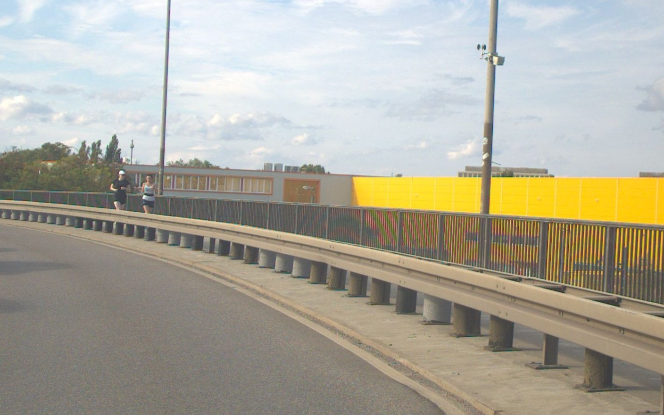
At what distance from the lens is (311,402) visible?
11117mm

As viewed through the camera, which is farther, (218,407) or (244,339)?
(244,339)

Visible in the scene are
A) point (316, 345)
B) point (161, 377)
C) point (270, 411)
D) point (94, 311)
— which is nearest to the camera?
point (270, 411)

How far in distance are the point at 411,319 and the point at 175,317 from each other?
9.13 feet

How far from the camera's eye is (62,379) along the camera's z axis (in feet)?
40.2

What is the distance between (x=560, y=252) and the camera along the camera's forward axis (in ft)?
70.2

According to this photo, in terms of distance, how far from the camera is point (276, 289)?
21944 millimetres

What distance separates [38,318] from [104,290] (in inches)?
157

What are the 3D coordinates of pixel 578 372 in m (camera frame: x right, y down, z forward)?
(1.81, 1.21, 11.93)

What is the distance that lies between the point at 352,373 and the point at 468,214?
13.3m

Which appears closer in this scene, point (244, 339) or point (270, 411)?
point (270, 411)

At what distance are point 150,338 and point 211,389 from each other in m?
4.06

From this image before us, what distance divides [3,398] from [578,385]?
157 inches

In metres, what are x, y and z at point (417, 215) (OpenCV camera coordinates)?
(1.51, 0.14, 28.61)

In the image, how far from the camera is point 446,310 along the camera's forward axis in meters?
16.0

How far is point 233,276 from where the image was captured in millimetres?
24979

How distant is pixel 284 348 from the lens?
14715 millimetres

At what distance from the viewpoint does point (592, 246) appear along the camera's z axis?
2021 cm

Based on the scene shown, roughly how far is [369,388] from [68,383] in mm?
2226

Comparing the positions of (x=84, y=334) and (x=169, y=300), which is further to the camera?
(x=169, y=300)

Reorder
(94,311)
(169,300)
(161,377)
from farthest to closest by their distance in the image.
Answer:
(169,300), (94,311), (161,377)

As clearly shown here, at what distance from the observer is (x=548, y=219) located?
71.0ft

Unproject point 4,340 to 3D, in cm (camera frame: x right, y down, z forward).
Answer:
(-310, 125, 1521)
